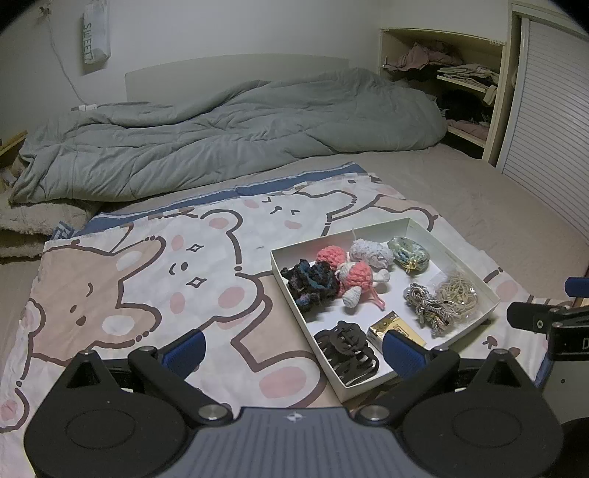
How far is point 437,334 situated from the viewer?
37.5cm

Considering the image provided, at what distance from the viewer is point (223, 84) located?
1.034 metres

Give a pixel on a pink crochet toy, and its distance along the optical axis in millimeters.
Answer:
(356,276), 416 millimeters

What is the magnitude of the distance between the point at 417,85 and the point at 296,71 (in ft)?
2.159

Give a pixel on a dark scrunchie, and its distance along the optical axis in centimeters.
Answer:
(312, 283), 39.9 centimeters

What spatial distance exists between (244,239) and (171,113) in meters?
0.753

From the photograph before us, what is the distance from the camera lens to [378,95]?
1.079m

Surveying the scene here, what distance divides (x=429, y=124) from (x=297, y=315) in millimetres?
1153

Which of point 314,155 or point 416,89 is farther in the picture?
point 416,89

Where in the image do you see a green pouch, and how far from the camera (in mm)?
(408,254), 470 mm

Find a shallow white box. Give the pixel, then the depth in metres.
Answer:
[283,281], 0.408 metres

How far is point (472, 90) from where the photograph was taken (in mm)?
916

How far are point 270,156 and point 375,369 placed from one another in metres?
0.742

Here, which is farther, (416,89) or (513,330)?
(416,89)

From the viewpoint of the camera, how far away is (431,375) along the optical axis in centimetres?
7.3

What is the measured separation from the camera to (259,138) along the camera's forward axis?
2.756 ft

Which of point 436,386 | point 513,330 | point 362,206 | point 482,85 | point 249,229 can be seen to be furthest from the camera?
point 482,85

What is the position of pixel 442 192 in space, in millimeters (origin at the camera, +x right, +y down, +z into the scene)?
(480, -247, 774)

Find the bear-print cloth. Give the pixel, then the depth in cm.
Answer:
(147, 287), 45.7 cm

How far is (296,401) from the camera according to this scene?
12.24 inches

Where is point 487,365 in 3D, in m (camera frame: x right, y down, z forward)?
(0.064, 0.032, 0.070)

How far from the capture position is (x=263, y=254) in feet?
1.734
